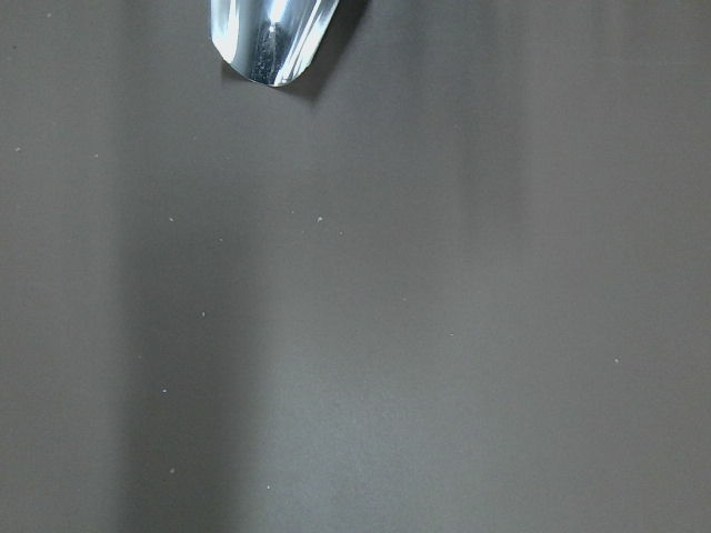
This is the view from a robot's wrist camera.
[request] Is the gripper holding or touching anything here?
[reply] Nothing that can be clearly seen.
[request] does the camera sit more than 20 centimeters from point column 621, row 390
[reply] yes
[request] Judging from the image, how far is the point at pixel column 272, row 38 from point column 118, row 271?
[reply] approx 19.0 centimeters
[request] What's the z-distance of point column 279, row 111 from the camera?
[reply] It's roughly 35.5 centimeters from the lens.
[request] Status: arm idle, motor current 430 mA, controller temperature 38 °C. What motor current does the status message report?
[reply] 430 mA
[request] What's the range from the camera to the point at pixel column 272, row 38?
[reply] It's about 33.8 centimeters away.
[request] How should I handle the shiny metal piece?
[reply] Handle it gently and keep clear of its rim in case it is sharp, taking care not to scratch the polished finish.
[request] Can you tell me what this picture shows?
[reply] A shiny, rounded metal tip pokes in from the top over a plain dark grey surface dotted with small pale specks.
